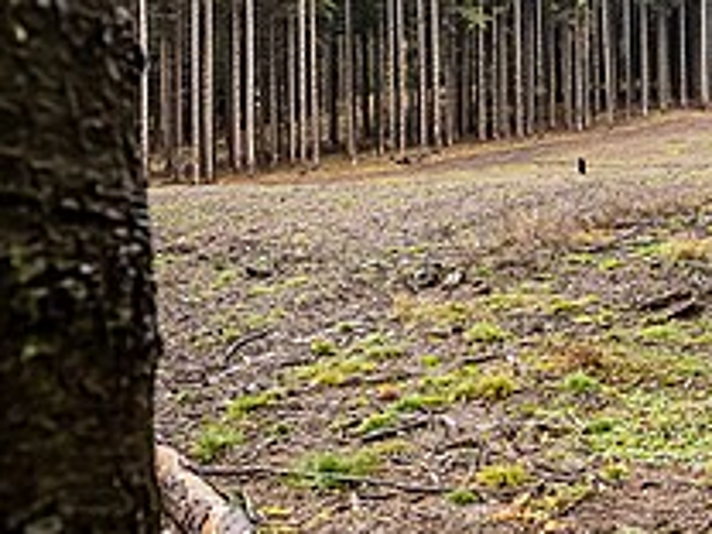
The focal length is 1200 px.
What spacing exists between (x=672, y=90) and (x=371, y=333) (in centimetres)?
4325

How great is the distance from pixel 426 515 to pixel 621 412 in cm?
154

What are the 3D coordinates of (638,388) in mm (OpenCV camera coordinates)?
(1499, 645, 6222)

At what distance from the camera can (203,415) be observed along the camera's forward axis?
6.62 meters

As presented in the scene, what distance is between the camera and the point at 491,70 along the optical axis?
43.0 m

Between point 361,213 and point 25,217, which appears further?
point 361,213

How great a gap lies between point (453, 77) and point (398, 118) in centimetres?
432

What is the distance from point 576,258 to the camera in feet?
35.2

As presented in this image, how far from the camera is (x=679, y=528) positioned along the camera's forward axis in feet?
13.6

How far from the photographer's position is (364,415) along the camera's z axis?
6.29m

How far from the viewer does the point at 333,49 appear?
40.9 meters

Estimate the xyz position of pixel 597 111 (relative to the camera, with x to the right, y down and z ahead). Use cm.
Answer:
(944, -608, 4599)

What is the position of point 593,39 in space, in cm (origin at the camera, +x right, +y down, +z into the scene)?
(923, -881, 4564)

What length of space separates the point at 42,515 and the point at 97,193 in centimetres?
26

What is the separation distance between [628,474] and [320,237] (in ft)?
30.3

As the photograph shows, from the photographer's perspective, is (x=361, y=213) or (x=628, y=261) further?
(x=361, y=213)

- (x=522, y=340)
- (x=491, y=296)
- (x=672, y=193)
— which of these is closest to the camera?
(x=522, y=340)

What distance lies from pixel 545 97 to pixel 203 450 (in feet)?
131

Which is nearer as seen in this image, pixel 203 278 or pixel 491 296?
pixel 491 296

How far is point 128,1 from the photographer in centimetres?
107

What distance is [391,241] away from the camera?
13045mm

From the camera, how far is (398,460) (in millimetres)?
5444

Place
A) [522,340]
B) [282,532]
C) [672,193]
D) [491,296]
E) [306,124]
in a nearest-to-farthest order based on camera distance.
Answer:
[282,532] < [522,340] < [491,296] < [672,193] < [306,124]
